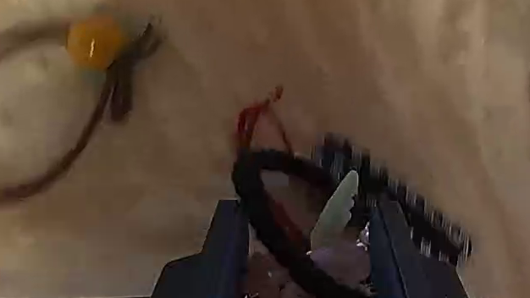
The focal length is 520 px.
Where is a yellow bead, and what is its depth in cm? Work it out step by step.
Position in the image: (96, 40)
Endpoints: (74, 63), (114, 19)
Size in the image = sqrt((114 - 74)^2 + (63 - 19)^2) = 59 px
Real size: about 1.7 cm
Depth = focal length * real size / size in the image = 520 * 1.7 / 59 = 15.0 cm
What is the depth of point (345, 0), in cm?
19.6
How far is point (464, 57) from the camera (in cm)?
20.2
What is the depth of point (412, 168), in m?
0.169
